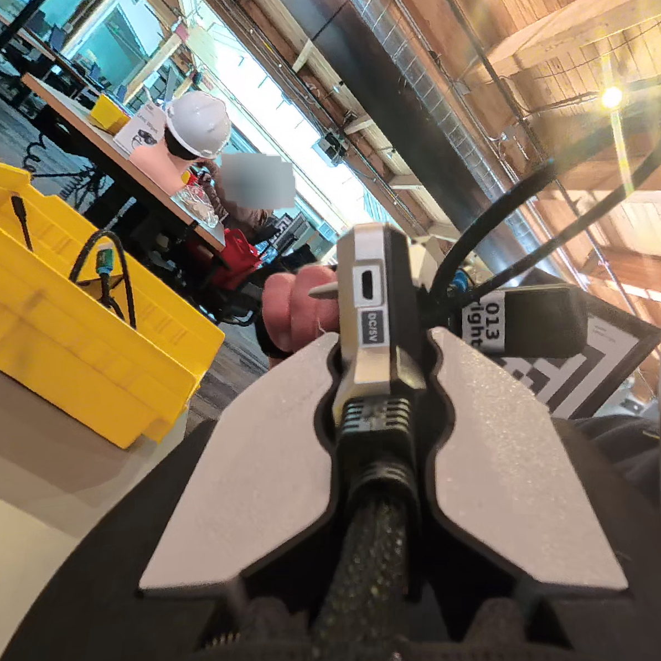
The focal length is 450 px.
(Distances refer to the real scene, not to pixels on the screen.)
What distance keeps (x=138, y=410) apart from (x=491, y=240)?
16.179 feet

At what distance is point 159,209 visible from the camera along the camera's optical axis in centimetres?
181.2

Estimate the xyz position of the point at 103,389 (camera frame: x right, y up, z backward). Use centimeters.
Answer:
(-19.7, -5.5, -42.2)

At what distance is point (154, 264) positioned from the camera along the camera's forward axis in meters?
3.350

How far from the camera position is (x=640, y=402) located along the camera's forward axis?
4.448 metres

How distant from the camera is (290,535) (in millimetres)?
67

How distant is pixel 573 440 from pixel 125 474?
416 mm

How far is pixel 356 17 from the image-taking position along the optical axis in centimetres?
398.0

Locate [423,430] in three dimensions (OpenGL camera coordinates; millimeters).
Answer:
(21, -22, -94)

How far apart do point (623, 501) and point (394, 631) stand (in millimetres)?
44

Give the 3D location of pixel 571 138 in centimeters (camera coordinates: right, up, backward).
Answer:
(212.6, 165.7, -381.8)

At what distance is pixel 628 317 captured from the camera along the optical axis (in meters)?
0.617

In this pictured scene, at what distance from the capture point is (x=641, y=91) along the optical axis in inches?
118.20

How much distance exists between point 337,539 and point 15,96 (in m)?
6.920

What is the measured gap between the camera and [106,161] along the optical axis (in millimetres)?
1739

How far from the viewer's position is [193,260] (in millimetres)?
2597
